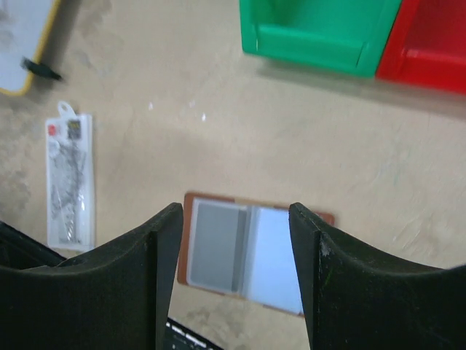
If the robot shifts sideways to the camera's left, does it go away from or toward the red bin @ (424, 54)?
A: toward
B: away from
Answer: B
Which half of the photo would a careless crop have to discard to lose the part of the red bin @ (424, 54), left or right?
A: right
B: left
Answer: A
